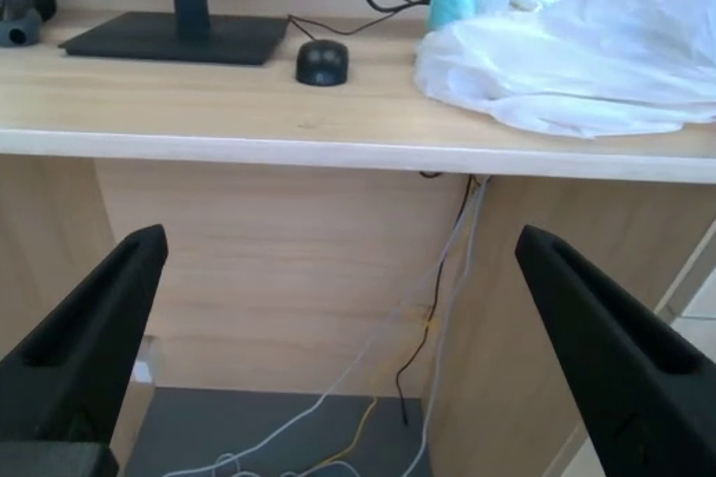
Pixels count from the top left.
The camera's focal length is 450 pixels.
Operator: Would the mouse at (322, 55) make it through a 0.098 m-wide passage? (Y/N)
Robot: Y.
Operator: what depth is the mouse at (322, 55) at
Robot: 0.421 m, roughly.
